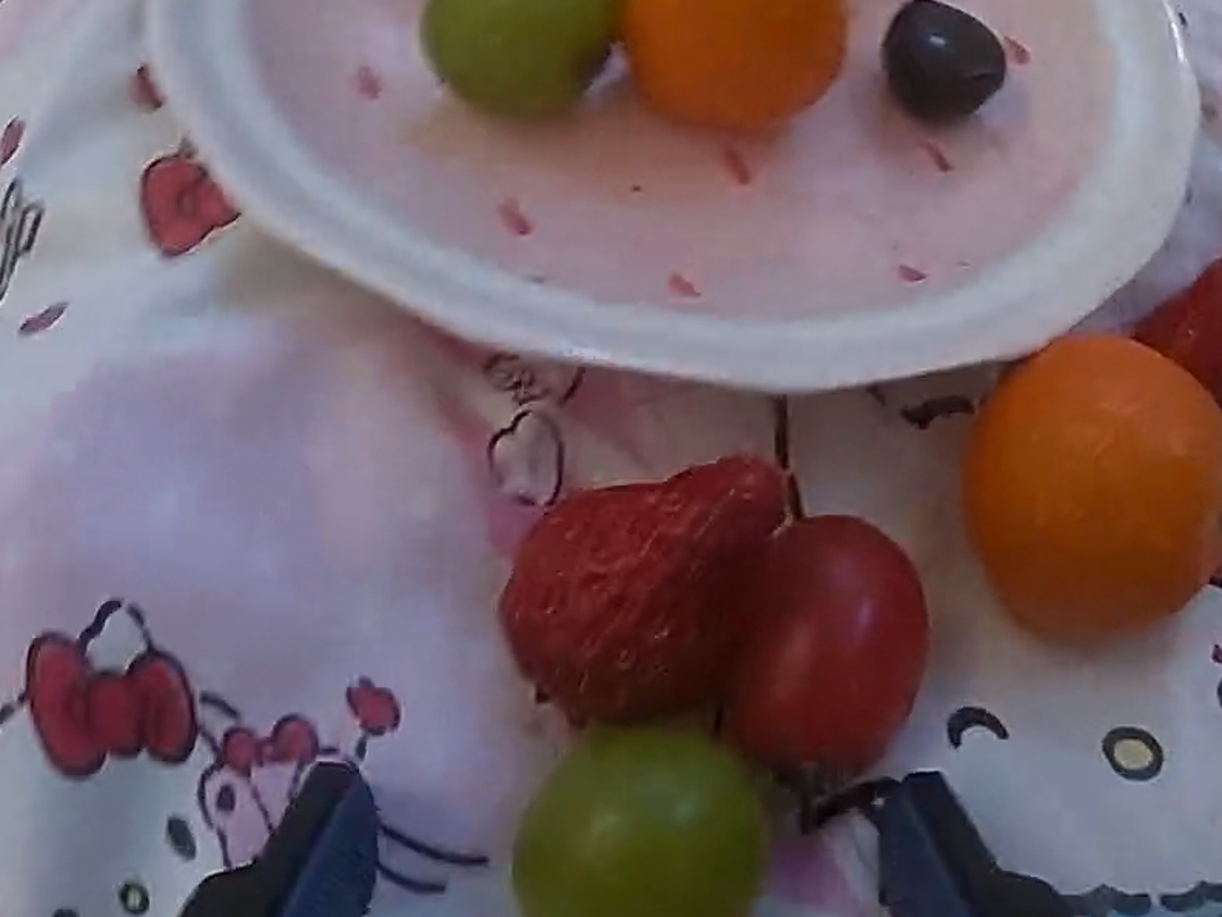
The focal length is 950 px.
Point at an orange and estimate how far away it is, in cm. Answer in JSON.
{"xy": [1101, 481], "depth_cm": 11.1}
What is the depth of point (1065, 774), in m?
0.12
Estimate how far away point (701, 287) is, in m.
0.14
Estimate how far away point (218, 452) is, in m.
0.12
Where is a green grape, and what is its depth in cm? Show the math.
Position in the image: (638, 849)
Edge pixels: (515, 849), (766, 857)
Size in pixels = √((766 - 515)² + (857 - 849)²) = 251 px
Actual size ≈ 3.0 cm
Depth = focal length × actual size / size in pixels = 950 × 3.0 / 251 = 11.4 cm
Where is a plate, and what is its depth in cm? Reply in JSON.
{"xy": [852, 245], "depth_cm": 15.2}
